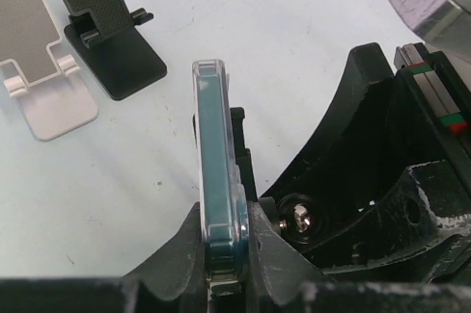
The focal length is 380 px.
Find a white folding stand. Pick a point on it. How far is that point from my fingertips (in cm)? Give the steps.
Where the fingertips would meet: pixel (228, 202), depth ~ 14.9 cm
White folding stand: pixel (3, 7), depth ~ 30.9 cm
Ahead = object depth - fingertip depth = 30.9 - 14.9 = 16.0 cm
Right of the fingertips ~ -18.8 cm
Down from the fingertips ~ -14.2 cm
Straight-line distance = sqrt(ahead**2 + right**2 + down**2) = sqrt(16.0**2 + (-18.8)**2 + (-14.2)**2) = 28.5 cm
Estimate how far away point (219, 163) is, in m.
0.11
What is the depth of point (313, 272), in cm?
8.1
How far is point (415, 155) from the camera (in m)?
0.12
